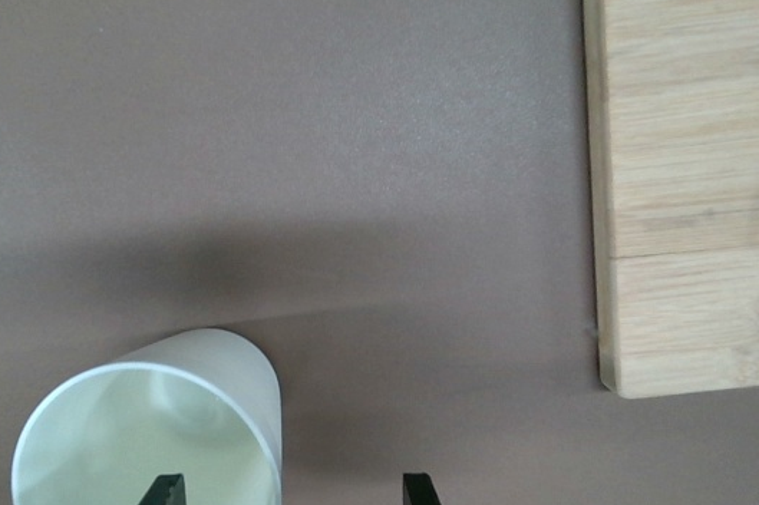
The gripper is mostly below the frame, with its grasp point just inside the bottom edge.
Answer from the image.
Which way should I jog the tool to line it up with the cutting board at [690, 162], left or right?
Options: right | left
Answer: right
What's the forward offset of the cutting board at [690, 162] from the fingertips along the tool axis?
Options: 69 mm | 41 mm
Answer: 41 mm
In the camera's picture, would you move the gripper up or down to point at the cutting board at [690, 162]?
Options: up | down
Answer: up
